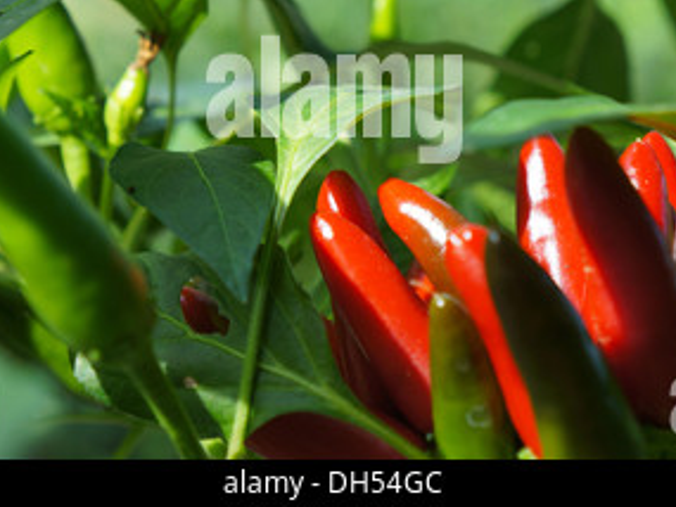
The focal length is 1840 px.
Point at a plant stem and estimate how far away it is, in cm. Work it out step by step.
Location: (252, 347)
Endpoints: (236, 458), (273, 216)
Span in the image = sqrt((273 - 236)**2 + (458 - 216)**2) = 245 px
Real span ~ 4.3 cm
Depth = focal length * real span / span in the image = 1840 * 4.3 / 245 = 32.3 cm
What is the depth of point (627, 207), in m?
0.31
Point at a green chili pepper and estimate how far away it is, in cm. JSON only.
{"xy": [65, 257], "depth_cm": 27.6}
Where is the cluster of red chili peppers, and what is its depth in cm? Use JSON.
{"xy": [572, 249], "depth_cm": 33.1}
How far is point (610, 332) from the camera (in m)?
0.31
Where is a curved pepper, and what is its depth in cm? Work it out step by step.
Location: (634, 283)
Endpoints: (584, 129), (667, 422)
Span in the image = sqrt((667 - 584)**2 + (422 - 129)**2) = 305 px
Real span ~ 5.2 cm
Depth = focal length * real span / span in the image = 1840 * 5.2 / 305 = 31.4 cm
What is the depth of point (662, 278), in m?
0.31
